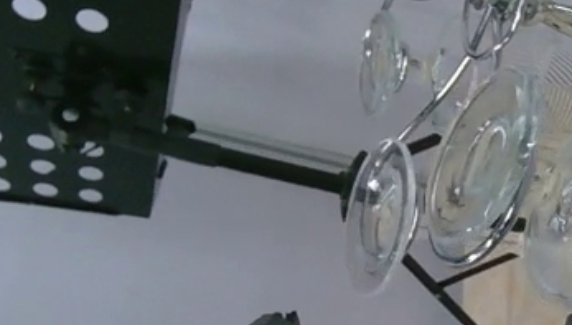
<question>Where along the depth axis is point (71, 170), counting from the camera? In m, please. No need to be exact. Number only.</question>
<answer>0.77</answer>
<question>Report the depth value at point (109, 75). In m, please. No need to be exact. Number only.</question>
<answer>0.65</answer>
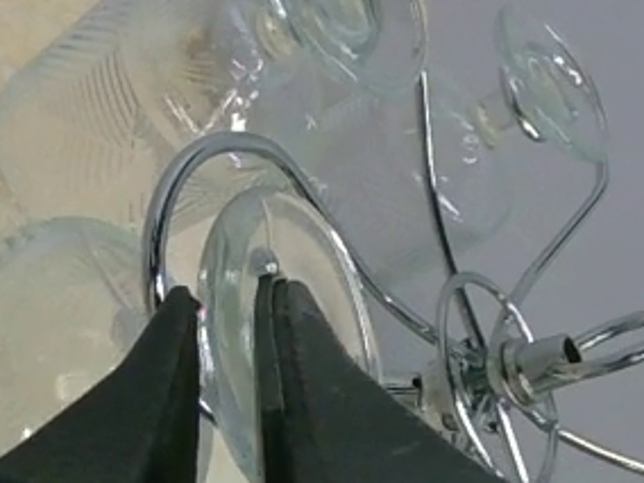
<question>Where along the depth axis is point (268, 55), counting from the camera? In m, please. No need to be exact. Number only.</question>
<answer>0.21</answer>
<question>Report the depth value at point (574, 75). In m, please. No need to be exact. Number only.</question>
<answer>0.32</answer>
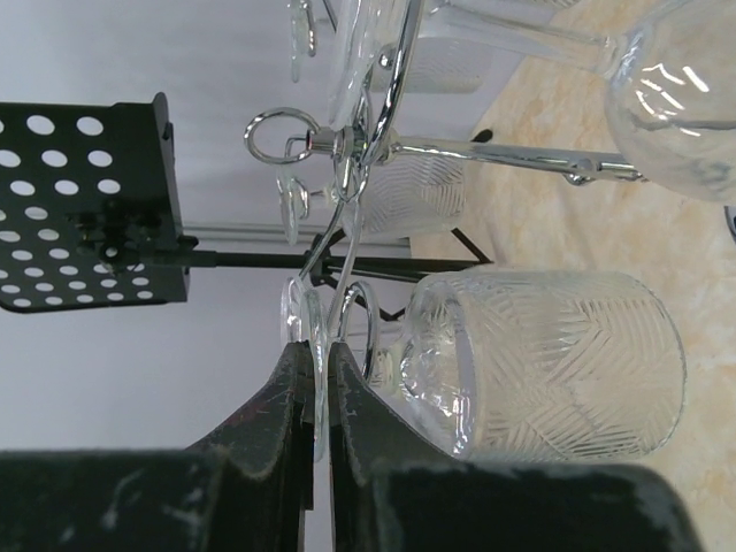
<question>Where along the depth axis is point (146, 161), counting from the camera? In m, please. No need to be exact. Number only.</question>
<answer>0.50</answer>
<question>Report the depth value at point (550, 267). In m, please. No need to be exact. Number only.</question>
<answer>0.61</answer>
